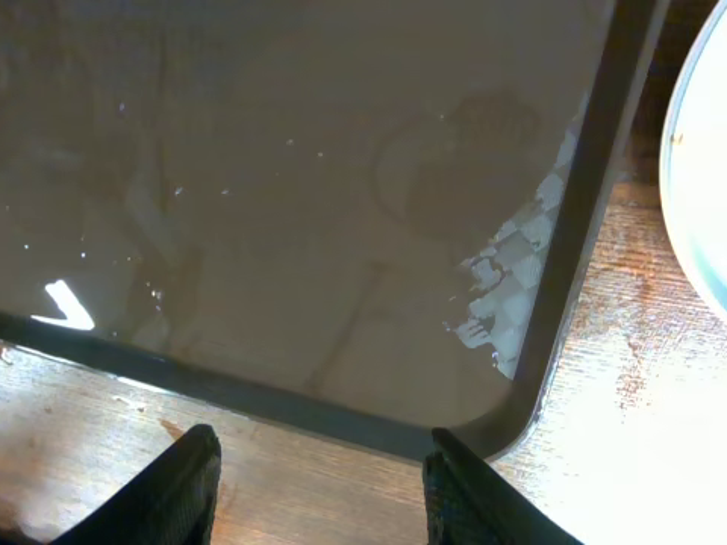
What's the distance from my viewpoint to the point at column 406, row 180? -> Around 22.5 cm
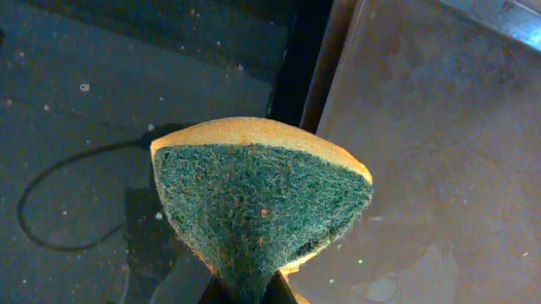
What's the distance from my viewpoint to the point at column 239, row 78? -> Around 18.6 cm
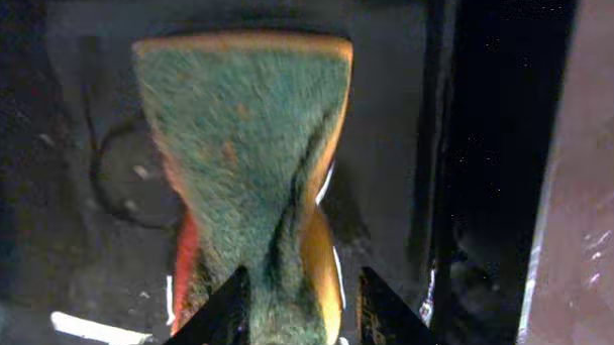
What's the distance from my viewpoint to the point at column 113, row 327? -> Around 12.5 cm
